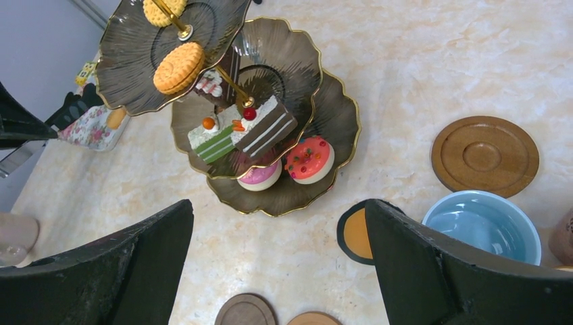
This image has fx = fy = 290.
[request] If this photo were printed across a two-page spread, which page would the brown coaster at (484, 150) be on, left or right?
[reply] right
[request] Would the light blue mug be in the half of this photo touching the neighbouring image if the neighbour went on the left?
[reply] no
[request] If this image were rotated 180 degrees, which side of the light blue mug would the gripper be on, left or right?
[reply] right
